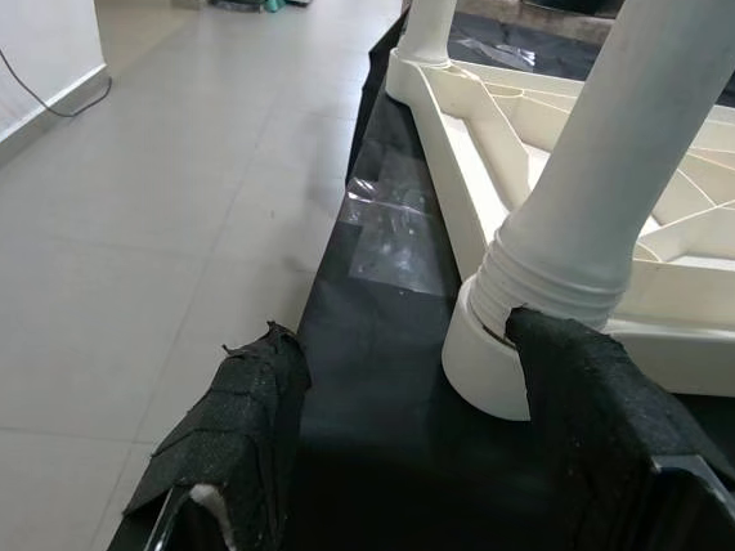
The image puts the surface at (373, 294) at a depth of 0.241 metres.
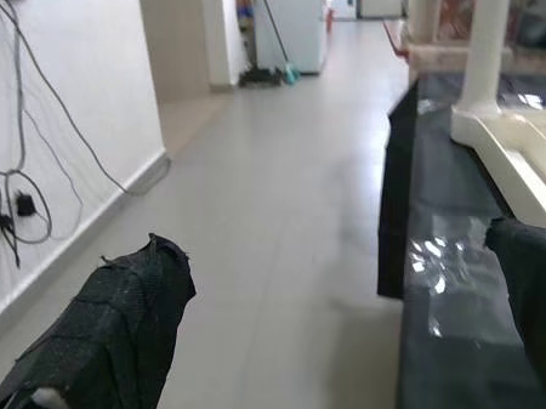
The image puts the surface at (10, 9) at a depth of 1.247 metres.
